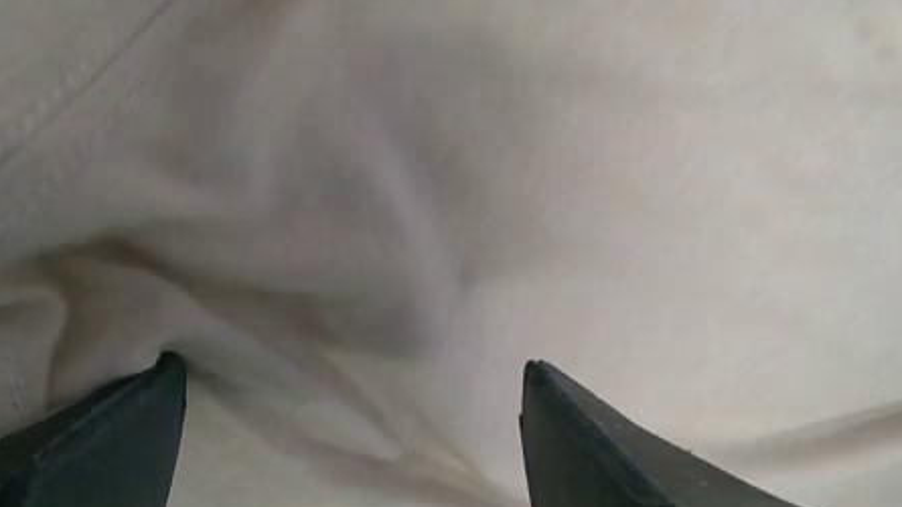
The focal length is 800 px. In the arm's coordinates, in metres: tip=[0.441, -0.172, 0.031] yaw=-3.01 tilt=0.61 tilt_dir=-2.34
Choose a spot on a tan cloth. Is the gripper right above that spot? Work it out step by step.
Tan cloth: pixel (394, 94)
Going straight down, the gripper lands at: (311, 329)
Gap right in the picture ~ 0.018 m
Gap up in the picture ~ 0.047 m
Picture right, in the arm's axes = (cos(yaw), sin(yaw)) = (cos(-3.01), sin(-3.01)) = (-0.991, -0.131)
Picture up, in the arm's axes = (-sin(yaw), cos(yaw)) = (0.131, -0.991)
Move = gap right * picture right + gap up * picture up = 0.018 * (-0.991, -0.131) + 0.047 * (0.131, -0.991) = (-0.012, -0.049) m
Target = tip + move = (0.441, -0.172) + (-0.012, -0.049) = (0.429, -0.221) m
Distance to move = sqrt((-0.012)**2 + (-0.049)**2) = 0.050 m
Lined up (within 0.02 m)? 0.050 >= 0.02, so no
